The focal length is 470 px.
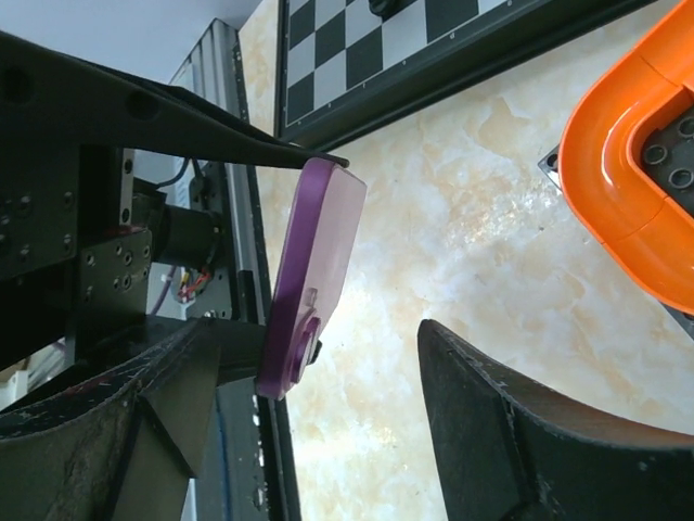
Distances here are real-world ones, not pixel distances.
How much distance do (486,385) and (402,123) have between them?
0.930 ft

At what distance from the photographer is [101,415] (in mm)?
73

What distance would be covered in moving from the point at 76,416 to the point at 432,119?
11.87 inches

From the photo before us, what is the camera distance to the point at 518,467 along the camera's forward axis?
7.3 centimetres

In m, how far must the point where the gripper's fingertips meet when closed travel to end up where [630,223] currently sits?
0.150

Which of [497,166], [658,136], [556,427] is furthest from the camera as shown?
[497,166]

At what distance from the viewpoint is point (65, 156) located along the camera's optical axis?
0.136 metres

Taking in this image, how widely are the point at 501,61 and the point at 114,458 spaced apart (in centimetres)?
29.5

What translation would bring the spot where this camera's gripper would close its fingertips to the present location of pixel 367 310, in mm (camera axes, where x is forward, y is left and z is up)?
(196, -24, -15)

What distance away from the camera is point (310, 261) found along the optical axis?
124 millimetres

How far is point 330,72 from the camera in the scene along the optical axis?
0.356m

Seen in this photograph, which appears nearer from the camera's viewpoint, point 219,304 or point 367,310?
point 367,310

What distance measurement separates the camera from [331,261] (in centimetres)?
15.0

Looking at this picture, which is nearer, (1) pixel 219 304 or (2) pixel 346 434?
(2) pixel 346 434

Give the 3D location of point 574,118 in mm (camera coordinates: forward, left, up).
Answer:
(227, -108, 67)

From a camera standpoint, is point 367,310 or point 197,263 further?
point 197,263

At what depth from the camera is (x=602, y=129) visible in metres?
0.222

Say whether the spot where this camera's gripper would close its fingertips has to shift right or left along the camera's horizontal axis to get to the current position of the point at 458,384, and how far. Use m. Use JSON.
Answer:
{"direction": "right", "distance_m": 0.035}

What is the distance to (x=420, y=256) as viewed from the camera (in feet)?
1.041

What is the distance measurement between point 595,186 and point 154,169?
0.592m

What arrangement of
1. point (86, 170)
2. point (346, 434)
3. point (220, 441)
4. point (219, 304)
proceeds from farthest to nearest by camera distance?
point (219, 304), point (220, 441), point (346, 434), point (86, 170)

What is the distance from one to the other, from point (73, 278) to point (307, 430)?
0.260 meters

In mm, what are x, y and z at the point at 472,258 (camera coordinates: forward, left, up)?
(289, -76, 1)

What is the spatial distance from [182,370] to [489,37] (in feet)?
0.799

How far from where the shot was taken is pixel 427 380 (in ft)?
0.436

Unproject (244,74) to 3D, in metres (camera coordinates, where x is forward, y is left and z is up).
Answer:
(0.535, 0.118, 0.214)

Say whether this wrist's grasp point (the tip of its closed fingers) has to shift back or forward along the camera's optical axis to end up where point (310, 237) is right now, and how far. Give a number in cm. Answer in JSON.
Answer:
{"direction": "back", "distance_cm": 2.7}
